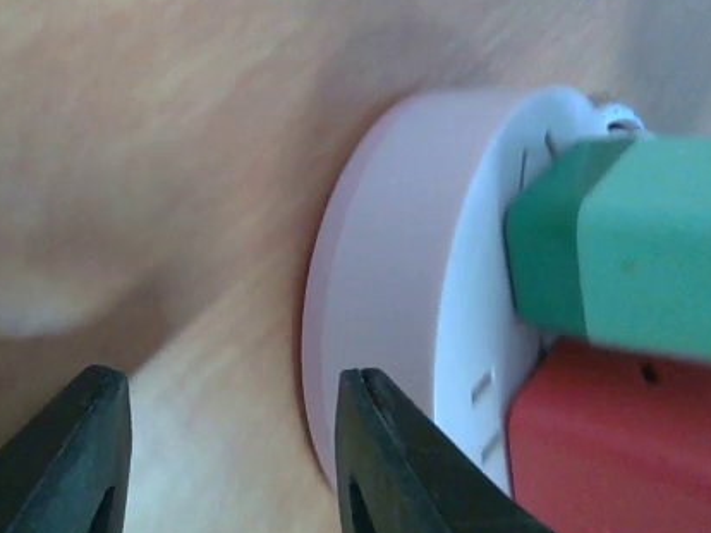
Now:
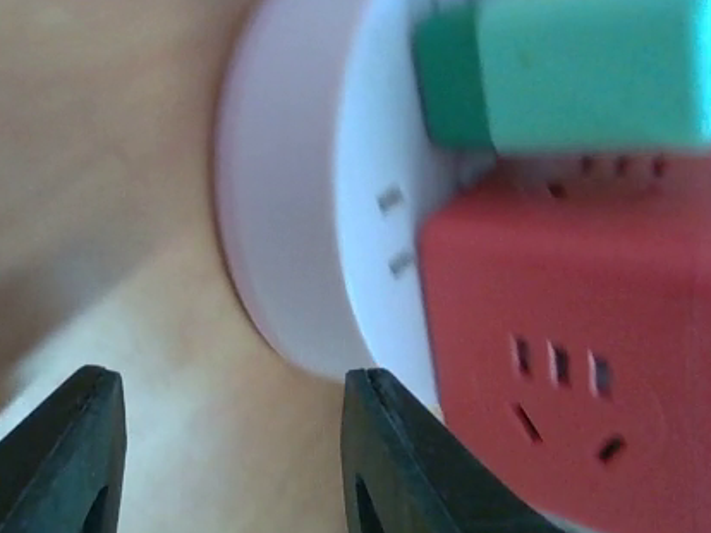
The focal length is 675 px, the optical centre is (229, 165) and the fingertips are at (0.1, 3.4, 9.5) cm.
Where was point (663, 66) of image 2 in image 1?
out of view
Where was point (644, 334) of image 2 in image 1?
out of view
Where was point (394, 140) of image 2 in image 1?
[485, 321]
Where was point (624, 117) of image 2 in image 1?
out of view
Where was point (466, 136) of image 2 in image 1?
[558, 320]
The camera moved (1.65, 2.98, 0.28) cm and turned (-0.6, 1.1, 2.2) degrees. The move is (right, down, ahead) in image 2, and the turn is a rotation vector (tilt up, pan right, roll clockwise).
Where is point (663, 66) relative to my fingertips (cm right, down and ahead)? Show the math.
In image 1: out of view, so can't triangulate
Depth: about 9.5 cm
Right of the camera = (x - centre x) * depth / focal length = (663 - 229) * 9.5 / 675 = 6.1 cm
Down from the camera = (y - centre y) * depth / focal length = (66 - 165) * 9.5 / 675 = -1.4 cm
Offset = (right, down, depth) - fingertips = (6.1, -1.4, 9.5) - (0.1, 3.4, 9.5) = (6.0, -4.8, 0.0) cm
Between the fingers? no
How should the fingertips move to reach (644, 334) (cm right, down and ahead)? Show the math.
In image 1: out of view, so can't triangulate
Depth: about 10.0 cm
Right of the camera = (x - centre x) * depth / focal length = (644 - 229) * 10.0 / 675 = 6.1 cm
Down from the camera = (y - centre y) * depth / focal length = (334 - 165) * 10.0 / 675 = 2.5 cm
Offset = (right, down, depth) - fingertips = (6.1, 2.5, 10.0) - (0.1, 3.4, 9.5) = (6.0, -0.9, 0.5) cm
Between the fingers? no
